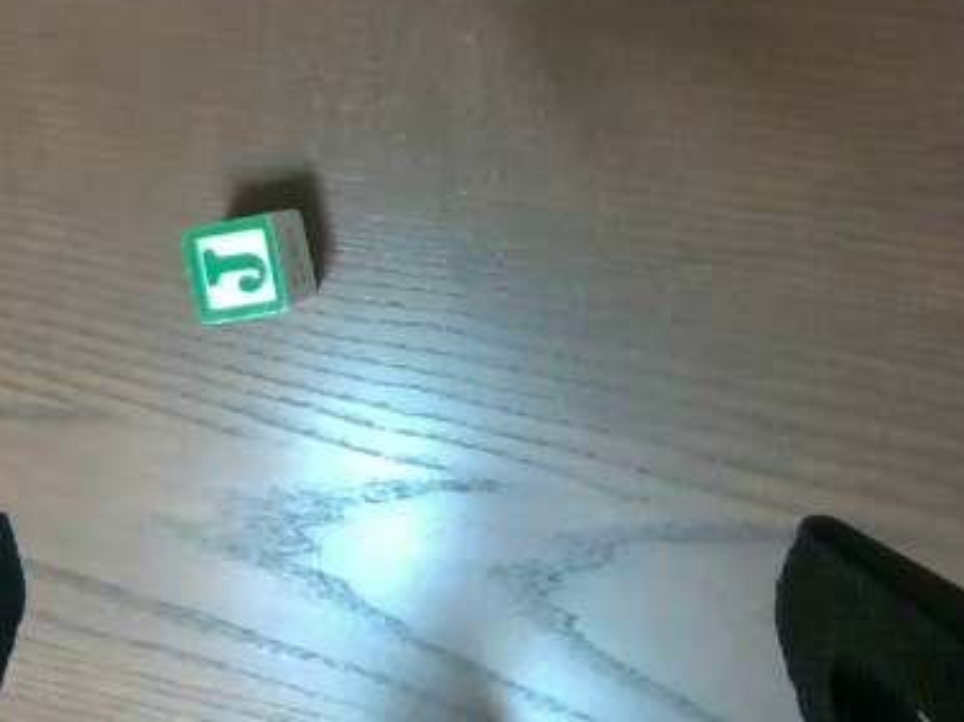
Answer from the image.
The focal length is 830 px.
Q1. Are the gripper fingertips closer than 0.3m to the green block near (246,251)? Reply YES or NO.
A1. YES

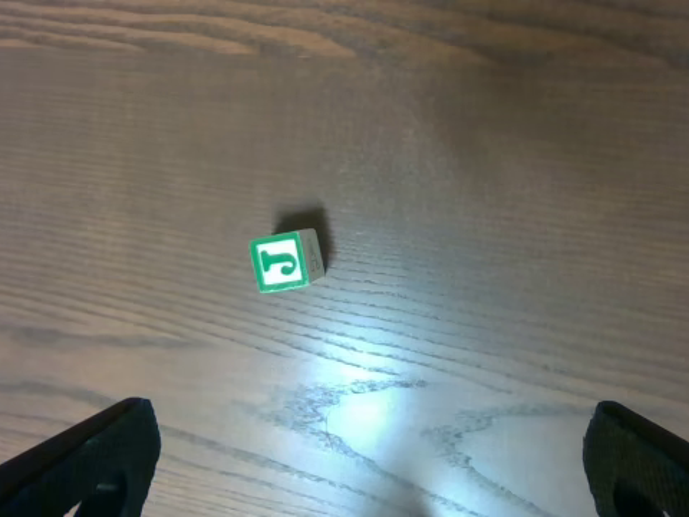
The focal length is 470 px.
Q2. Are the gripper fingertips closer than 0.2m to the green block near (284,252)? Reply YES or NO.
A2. YES

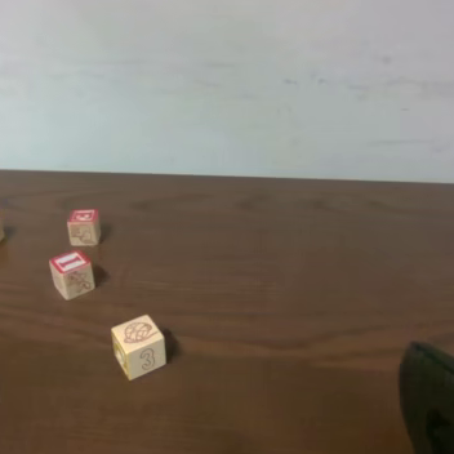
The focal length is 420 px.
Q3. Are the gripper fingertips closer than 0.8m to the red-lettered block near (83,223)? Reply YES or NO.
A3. YES

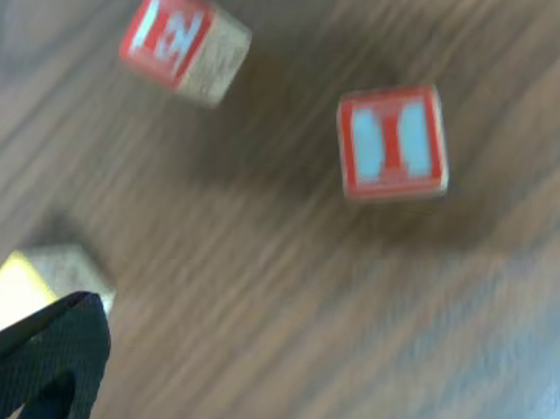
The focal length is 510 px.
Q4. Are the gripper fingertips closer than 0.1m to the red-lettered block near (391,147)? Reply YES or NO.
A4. YES

